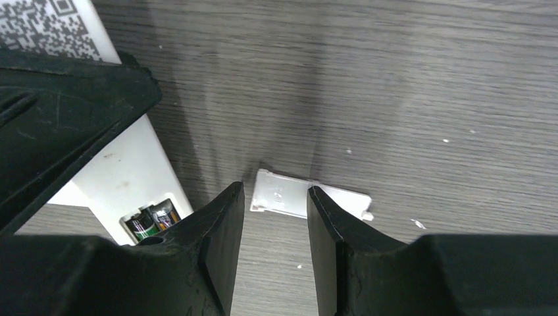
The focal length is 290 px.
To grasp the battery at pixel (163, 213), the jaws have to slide left.
